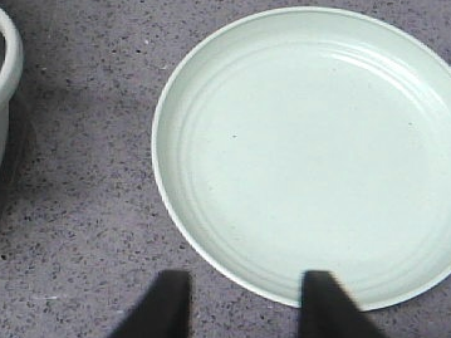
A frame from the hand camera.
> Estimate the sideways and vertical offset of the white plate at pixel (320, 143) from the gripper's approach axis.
Right: 4.8 cm / down: 5.8 cm
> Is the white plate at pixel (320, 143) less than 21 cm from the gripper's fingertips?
No
